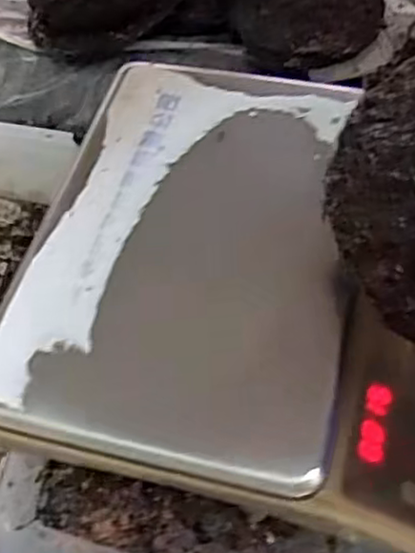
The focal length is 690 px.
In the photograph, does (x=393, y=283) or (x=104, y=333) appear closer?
(x=393, y=283)

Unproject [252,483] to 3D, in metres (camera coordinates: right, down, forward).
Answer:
(0.026, 0.118, 0.402)

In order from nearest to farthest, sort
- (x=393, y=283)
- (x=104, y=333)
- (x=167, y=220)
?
(x=393, y=283) → (x=104, y=333) → (x=167, y=220)

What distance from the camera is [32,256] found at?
501 mm

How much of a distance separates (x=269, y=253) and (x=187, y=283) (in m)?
0.062

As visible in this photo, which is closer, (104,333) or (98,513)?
(104,333)

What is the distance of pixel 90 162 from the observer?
527mm

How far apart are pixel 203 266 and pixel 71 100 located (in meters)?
0.389

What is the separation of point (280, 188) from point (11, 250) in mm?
414

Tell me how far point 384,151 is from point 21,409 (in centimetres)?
27.3

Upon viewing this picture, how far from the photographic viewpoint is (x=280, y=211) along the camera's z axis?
1.651 ft

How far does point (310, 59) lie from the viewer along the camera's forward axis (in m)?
0.700

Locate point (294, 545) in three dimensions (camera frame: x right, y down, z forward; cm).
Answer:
(6.0, 18.6, 48.8)

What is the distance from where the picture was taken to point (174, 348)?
0.457 meters

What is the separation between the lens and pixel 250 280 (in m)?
0.476

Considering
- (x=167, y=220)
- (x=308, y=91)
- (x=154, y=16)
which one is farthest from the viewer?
(x=154, y=16)

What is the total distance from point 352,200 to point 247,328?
0.366 feet

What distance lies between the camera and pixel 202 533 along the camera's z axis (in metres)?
0.499

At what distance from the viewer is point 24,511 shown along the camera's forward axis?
52.1 cm

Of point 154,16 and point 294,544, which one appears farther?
point 154,16

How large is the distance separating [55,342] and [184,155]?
0.570 ft

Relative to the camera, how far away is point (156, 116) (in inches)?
21.67

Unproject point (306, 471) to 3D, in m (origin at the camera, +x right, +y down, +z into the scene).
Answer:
(0.057, 0.112, 0.403)
